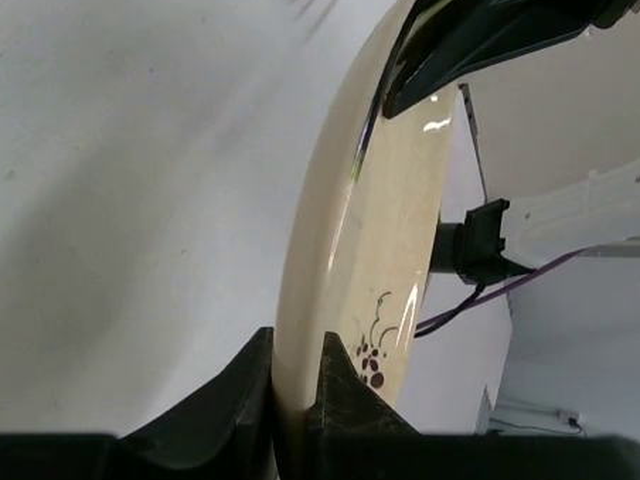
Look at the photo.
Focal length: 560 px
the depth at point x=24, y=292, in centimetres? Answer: 27.5 cm
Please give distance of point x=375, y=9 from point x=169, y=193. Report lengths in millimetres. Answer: 374 mm
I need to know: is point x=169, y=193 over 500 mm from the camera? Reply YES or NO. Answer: NO
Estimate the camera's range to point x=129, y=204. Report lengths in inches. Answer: 13.1 in
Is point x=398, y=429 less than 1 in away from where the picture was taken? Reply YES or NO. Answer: NO
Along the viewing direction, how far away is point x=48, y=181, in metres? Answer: 0.288 m
